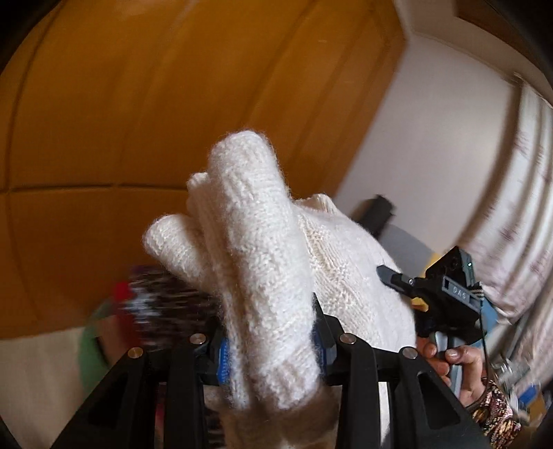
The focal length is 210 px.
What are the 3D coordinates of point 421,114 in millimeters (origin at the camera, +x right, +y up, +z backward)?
(1108, 935, -1062)

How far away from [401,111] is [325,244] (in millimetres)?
1694

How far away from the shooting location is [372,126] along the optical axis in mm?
1321

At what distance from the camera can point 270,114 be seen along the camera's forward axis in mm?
714

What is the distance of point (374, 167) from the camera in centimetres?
137.4

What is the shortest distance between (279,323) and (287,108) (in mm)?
888

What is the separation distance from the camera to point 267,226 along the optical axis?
0.090 metres

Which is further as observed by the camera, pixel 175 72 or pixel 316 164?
pixel 316 164

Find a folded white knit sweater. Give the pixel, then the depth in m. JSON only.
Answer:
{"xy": [262, 261], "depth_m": 0.086}

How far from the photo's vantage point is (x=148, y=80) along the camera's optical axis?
14.11 inches

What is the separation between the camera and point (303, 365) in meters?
0.071

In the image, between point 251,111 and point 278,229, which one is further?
point 251,111

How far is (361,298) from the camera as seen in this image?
5.29 inches

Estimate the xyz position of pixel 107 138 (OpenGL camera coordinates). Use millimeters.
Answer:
(-427, 268, -380)

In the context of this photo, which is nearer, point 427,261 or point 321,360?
point 321,360

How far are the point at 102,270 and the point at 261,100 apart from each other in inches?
33.14

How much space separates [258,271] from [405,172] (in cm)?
158.7

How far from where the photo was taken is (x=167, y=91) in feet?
1.369
